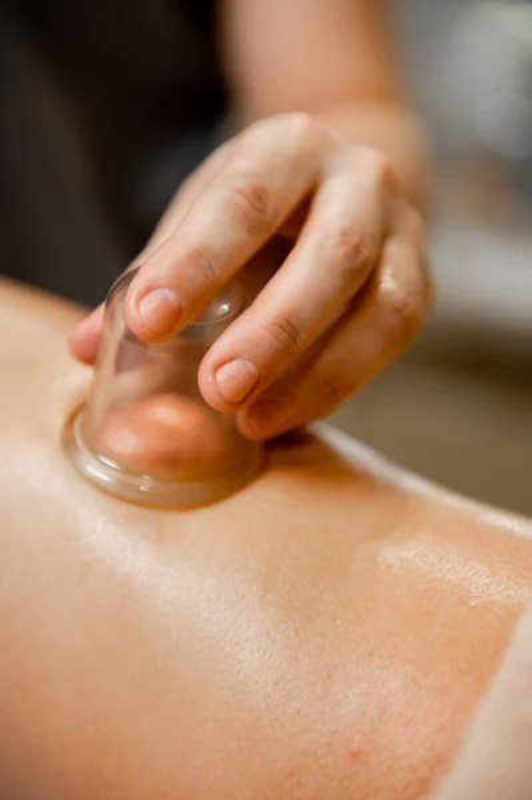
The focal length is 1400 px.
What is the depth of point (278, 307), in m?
0.400
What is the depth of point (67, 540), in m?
0.389
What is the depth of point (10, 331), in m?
0.450
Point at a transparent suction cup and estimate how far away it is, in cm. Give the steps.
Pixel: (159, 415)
Endpoints: (132, 271), (170, 506)
Size in pixels = √((170 - 132)² + (506 - 271)²) = 238 px
Physical size ≈ 7.0 cm
Depth = focal length × physical size / size in pixels = 1400 × 7.0 / 238 = 41.2 cm
